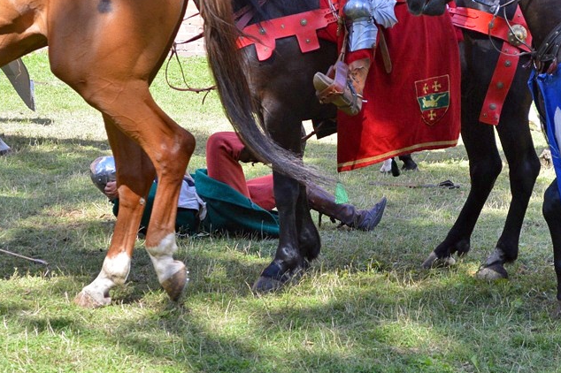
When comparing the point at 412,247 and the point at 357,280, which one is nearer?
the point at 357,280

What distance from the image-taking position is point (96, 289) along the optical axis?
4438 mm

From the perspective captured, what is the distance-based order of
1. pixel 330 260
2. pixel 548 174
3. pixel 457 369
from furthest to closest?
pixel 548 174 > pixel 330 260 > pixel 457 369

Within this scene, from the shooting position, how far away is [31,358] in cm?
368

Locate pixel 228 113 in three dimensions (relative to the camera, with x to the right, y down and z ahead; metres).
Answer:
(-0.26, -0.37, 4.45)

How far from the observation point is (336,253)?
573cm

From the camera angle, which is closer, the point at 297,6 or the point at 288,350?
the point at 288,350

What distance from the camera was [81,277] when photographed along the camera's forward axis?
4958mm

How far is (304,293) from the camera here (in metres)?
4.76

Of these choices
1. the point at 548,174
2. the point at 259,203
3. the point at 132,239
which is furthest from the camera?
the point at 548,174

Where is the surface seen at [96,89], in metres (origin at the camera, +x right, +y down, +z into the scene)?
(-0.88, -0.46, 4.17)

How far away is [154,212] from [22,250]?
1763 mm

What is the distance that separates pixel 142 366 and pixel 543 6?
2.51m

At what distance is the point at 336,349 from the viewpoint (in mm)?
3896

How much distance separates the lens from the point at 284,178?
4.87 meters

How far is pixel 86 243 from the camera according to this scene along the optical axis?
232 inches

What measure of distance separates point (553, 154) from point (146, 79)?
6.51 feet

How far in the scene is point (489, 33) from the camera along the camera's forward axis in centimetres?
494

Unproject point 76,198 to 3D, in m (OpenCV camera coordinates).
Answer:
(-1.72, 0.10, 7.33)

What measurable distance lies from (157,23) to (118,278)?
1.31 m

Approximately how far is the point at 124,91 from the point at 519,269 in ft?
8.81

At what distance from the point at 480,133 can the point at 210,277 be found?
1893 millimetres

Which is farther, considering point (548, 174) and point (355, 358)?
point (548, 174)
